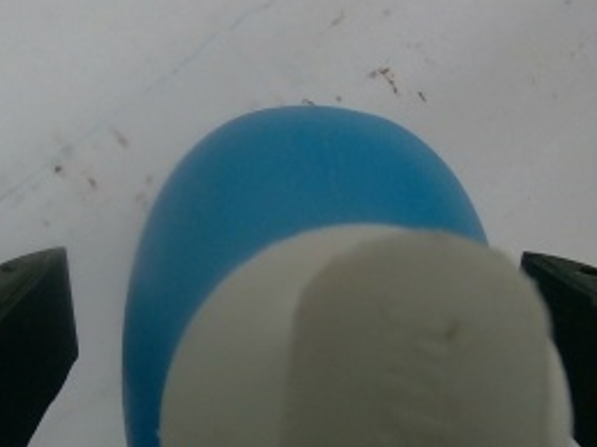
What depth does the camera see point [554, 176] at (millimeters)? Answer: 245 mm
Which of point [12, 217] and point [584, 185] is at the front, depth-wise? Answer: point [12, 217]
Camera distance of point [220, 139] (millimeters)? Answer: 219 mm
